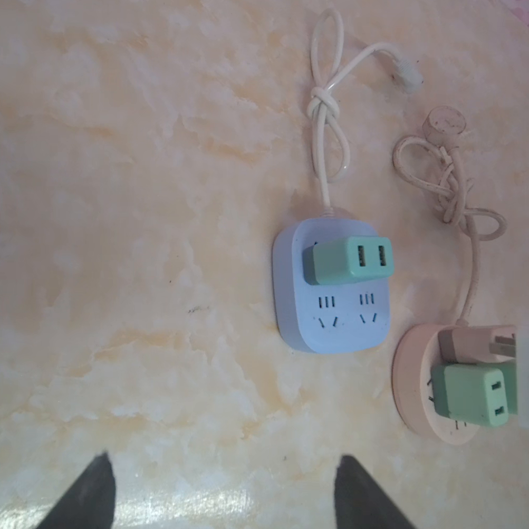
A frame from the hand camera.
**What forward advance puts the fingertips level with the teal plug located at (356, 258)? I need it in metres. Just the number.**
0.141

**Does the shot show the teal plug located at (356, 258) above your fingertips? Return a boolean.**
True

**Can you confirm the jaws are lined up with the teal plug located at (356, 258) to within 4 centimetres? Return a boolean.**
False

